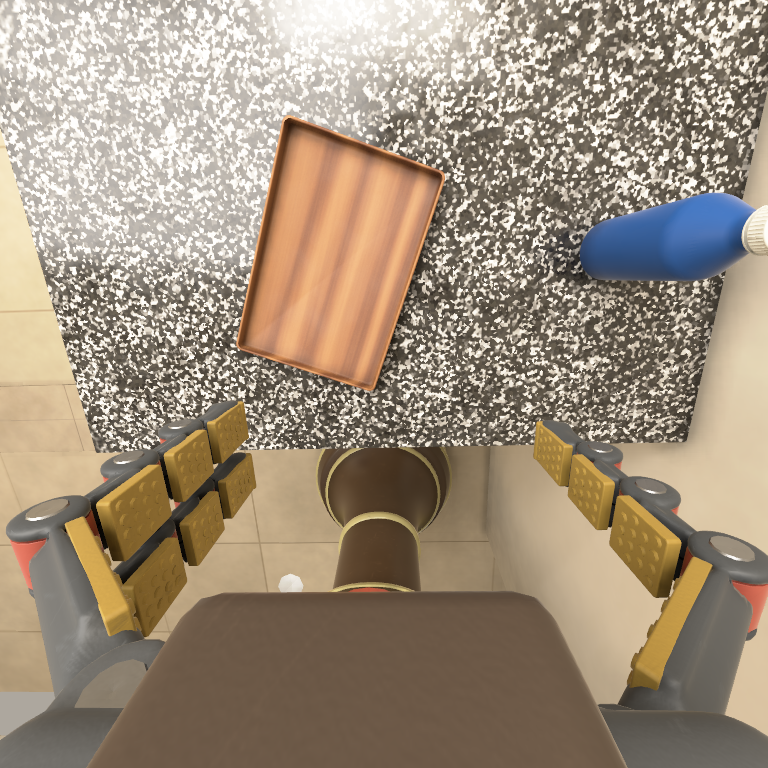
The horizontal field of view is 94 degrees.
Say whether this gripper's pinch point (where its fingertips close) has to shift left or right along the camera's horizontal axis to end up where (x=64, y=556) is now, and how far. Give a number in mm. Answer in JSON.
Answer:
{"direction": "left", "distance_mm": 67}

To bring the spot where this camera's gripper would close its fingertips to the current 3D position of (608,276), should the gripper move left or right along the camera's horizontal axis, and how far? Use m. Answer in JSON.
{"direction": "right", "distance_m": 0.238}

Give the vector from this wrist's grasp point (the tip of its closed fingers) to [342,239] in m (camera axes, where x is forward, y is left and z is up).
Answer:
(0.246, 0.051, 0.195)

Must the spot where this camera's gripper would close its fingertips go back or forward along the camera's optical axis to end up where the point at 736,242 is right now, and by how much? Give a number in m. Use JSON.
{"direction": "forward", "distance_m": 0.077}

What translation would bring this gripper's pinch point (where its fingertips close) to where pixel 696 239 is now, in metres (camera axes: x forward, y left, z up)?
(0.097, -0.229, 0.134)

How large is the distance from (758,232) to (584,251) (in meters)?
0.18

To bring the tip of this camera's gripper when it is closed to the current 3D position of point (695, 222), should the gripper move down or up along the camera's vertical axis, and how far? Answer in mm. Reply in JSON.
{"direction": "up", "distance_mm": 147}

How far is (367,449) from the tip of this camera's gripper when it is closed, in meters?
1.12

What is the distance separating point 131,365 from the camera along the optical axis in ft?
1.53

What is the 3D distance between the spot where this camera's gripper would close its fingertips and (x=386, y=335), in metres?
0.29

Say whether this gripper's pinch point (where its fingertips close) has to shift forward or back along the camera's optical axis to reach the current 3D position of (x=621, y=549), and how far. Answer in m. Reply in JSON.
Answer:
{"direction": "back", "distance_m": 0.063}

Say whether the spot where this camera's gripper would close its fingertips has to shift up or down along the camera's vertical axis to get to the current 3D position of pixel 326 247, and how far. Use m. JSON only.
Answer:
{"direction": "up", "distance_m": 0.187}

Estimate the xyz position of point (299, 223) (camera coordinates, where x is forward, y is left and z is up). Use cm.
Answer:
(40.9, 9.8, 18.5)

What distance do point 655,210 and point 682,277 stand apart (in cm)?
6.6

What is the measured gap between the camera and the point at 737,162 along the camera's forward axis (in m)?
0.38

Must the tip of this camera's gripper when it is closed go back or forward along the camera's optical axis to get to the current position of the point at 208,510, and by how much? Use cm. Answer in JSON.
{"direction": "back", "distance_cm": 3.6}

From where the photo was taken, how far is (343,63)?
0.37m

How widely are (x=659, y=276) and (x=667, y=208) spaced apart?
5.4 centimetres

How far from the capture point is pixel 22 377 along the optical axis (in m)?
1.46

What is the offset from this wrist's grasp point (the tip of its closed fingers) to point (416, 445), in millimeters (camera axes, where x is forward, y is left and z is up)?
(323, -42, -58)
